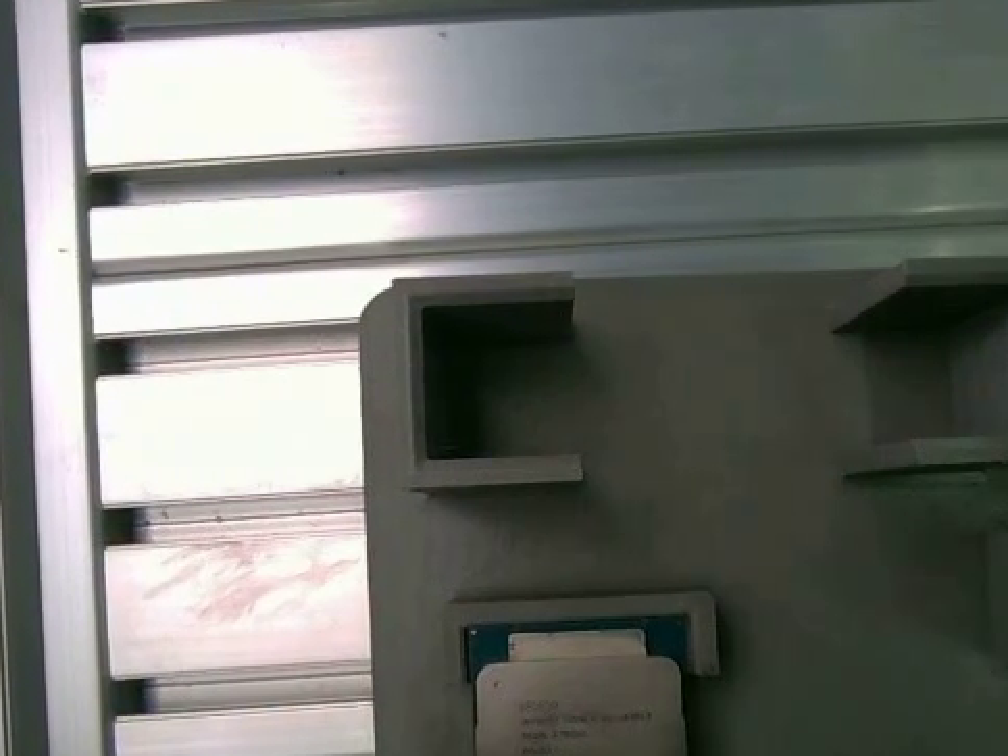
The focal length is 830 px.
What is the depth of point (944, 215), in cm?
19.8
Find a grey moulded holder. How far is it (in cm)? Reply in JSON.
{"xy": [971, 342], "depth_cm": 17.7}
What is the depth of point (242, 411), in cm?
19.3
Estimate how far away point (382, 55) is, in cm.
19.6
